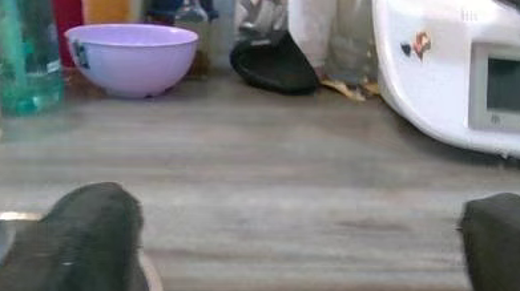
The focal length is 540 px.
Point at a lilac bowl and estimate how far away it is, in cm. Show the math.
Position in the image: (136, 61)
Edges: (75, 61), (190, 61)
Apparent size = 190 - 75 = 115 px
Real size ≈ 11.7 cm
Distance = focal length × real size / apparent size = 540 × 11.7 / 115 = 54.9 cm
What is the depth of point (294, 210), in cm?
35.0
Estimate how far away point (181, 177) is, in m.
0.390
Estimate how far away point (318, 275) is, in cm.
28.0
